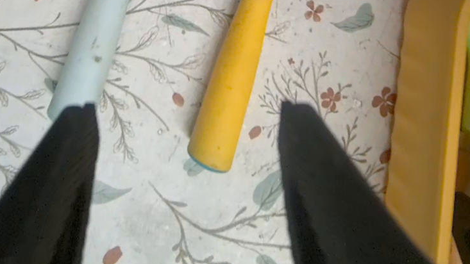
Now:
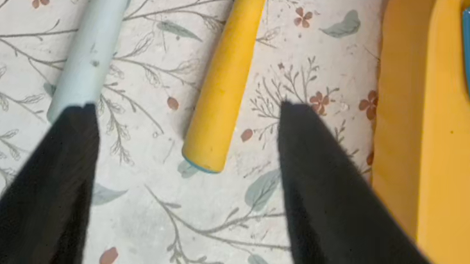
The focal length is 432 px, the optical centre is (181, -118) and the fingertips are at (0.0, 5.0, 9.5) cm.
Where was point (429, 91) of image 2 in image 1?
[455, 91]
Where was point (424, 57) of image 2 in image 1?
[451, 56]
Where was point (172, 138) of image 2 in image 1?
[178, 135]
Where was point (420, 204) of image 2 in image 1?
[442, 207]
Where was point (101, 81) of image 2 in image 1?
[104, 77]
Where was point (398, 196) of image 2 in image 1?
[417, 197]
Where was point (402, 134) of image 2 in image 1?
[425, 133]
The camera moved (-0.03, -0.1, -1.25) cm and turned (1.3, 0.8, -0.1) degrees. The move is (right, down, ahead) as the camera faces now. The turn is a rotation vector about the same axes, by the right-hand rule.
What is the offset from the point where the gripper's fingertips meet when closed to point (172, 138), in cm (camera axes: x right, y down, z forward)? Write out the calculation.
Match in image 1: (178, 135)
Lens distortion: small, but non-square pixels can throw off triangulation
Depth by eye ≈ 25.8 cm
Right of the camera ≈ -0.5 cm
Down from the camera ≈ 14.3 cm
From the fingertips = (right, down, depth) − fingertips = (-0.5, 14.3, 25.8) − (0.0, 5.0, 9.5) = (-0.5, 9.3, 16.3) cm
Between the fingers? no
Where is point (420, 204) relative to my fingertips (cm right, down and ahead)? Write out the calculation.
Match in image 1: (442, 207)
Lens distortion: small, but non-square pixels can throw off triangulation
Depth by eye ≈ 21.4 cm
Right of the camera ≈ 11.9 cm
Down from the camera ≈ 15.0 cm
From the fingertips = (right, down, depth) − fingertips = (11.9, 15.0, 21.4) − (0.0, 5.0, 9.5) = (11.9, 10.0, 11.9) cm
Between the fingers? no
